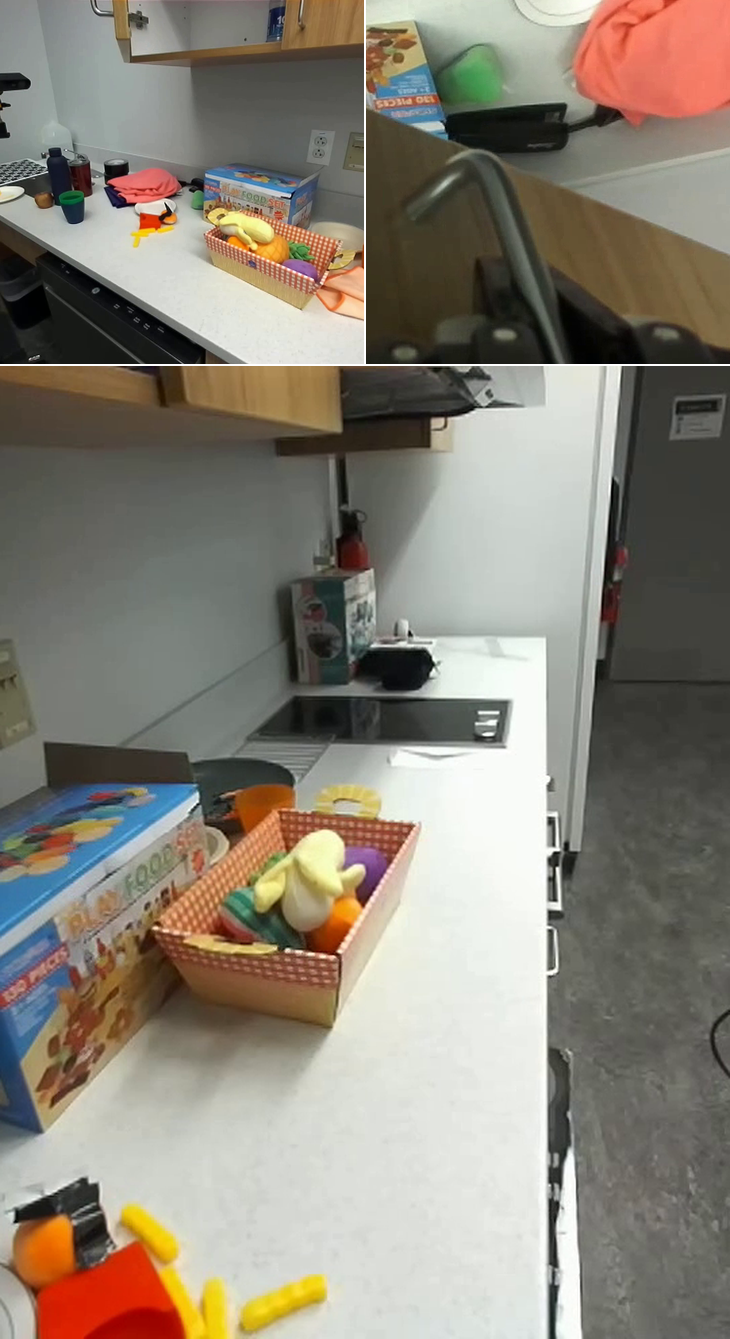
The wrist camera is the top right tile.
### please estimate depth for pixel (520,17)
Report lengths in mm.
868 mm.

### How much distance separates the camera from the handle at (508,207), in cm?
16.2 cm.

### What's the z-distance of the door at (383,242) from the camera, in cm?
17.3 cm.

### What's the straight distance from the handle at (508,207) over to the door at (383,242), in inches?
1.4 in.

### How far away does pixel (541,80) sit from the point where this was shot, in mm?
961 mm.

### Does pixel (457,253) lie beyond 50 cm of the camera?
No.

